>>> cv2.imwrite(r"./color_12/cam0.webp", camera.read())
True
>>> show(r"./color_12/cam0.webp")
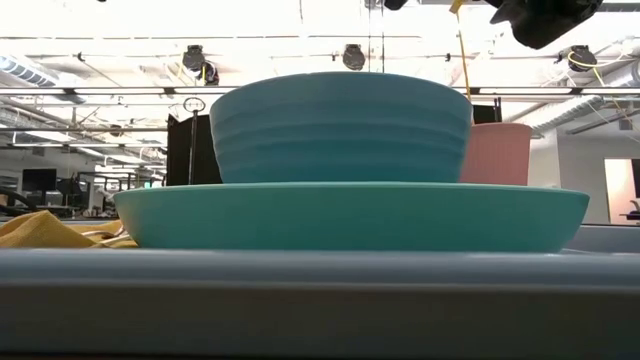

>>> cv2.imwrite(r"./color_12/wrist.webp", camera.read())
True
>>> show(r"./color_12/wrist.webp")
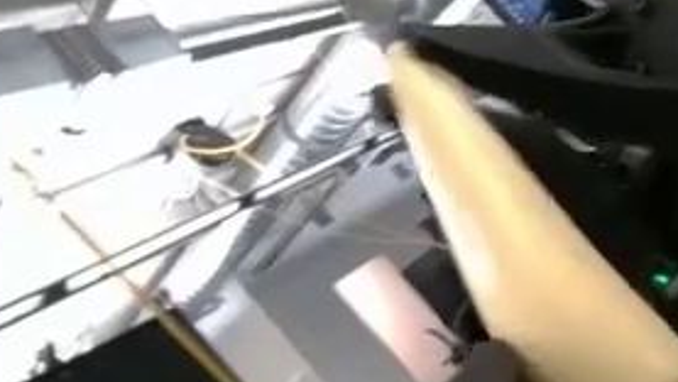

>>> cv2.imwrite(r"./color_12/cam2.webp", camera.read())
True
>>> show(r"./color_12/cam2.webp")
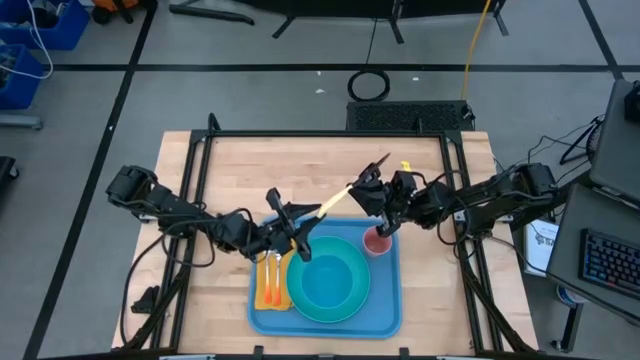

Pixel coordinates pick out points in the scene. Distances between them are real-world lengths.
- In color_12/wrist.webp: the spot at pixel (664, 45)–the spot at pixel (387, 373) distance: 490.5 centimetres
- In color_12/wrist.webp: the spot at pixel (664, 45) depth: 18.5 centimetres
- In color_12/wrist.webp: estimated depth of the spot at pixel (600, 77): 17.0 centimetres
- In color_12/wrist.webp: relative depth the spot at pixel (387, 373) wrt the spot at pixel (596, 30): 475.0 centimetres
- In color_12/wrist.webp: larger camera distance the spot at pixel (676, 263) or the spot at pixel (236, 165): the spot at pixel (236, 165)
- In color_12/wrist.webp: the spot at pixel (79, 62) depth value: 361.0 centimetres
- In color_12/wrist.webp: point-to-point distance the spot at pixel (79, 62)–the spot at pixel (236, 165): 136.3 centimetres
